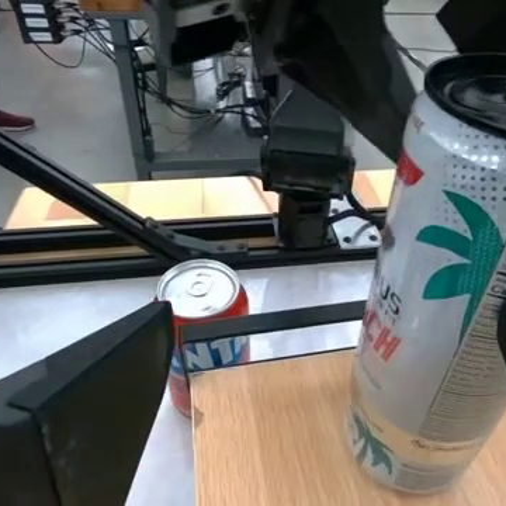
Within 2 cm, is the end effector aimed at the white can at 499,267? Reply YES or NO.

NO

